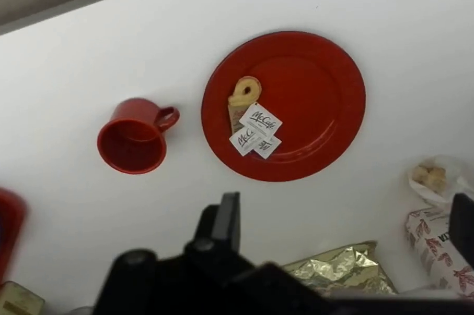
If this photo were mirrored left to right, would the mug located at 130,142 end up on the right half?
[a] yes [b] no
a
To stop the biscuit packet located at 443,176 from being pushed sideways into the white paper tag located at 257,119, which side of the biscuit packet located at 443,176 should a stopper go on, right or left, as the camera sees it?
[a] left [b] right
a
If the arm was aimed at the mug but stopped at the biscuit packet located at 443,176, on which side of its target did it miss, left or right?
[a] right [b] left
a
